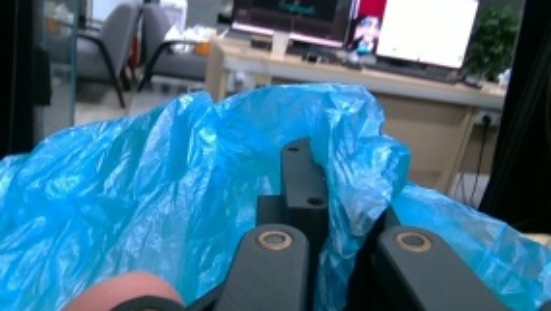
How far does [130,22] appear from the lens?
10.831 feet

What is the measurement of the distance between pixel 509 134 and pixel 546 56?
304 millimetres

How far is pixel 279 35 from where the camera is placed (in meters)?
1.810

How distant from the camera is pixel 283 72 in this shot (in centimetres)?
168.4

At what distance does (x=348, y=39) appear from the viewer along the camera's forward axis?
7.304 feet

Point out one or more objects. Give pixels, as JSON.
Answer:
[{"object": "blue plastic bag", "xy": [91, 217]}]

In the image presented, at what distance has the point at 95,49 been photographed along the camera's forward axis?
309.3cm

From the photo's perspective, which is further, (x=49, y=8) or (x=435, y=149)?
(x=435, y=149)

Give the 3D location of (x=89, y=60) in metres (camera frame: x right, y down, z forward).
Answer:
(-1.358, -0.695, 3.072)

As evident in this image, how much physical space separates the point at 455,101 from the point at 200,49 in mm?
2566

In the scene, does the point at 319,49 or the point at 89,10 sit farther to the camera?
the point at 89,10

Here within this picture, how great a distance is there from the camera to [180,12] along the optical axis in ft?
14.106

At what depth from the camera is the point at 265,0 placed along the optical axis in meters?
1.990

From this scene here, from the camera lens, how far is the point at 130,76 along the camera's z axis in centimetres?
378.4

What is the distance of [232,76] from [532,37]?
1093 mm

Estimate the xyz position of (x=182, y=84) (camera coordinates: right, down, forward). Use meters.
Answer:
(-0.908, -0.703, 4.123)

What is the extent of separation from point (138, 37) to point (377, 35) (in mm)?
2485

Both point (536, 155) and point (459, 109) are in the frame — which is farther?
point (459, 109)
